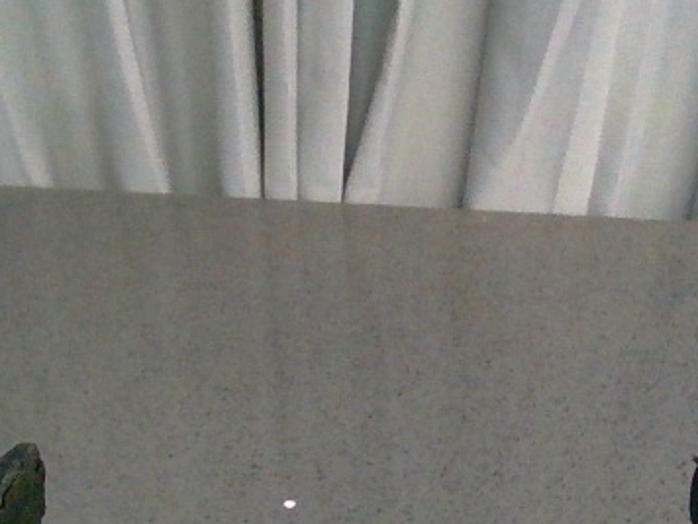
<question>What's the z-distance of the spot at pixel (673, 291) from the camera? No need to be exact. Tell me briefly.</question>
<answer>The camera is 0.58 meters from the spot at pixel (673, 291).</answer>
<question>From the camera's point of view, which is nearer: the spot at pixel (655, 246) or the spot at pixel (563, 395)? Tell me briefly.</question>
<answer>The spot at pixel (563, 395), I think.</answer>
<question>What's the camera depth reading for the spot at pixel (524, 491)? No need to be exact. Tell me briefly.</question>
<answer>It's about 0.41 meters away.</answer>
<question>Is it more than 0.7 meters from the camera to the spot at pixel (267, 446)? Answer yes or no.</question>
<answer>No</answer>
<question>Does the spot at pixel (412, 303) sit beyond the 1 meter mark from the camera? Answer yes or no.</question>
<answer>No</answer>
